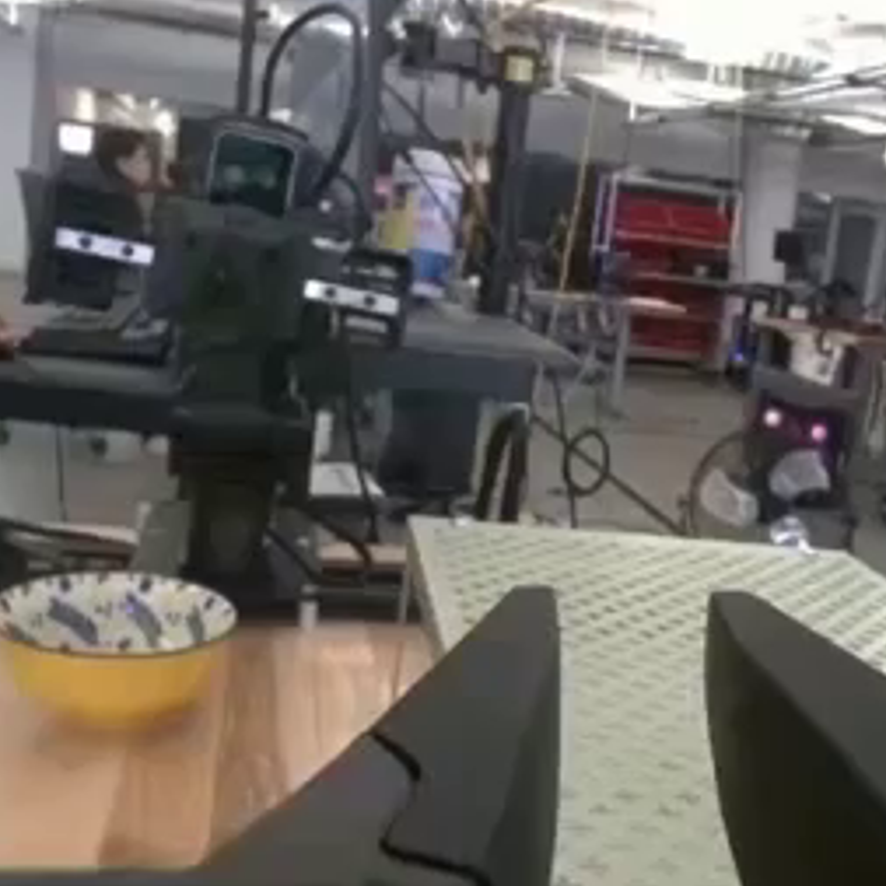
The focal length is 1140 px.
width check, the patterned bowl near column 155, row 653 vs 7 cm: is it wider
yes
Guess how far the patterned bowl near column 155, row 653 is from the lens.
About 55.3 cm.
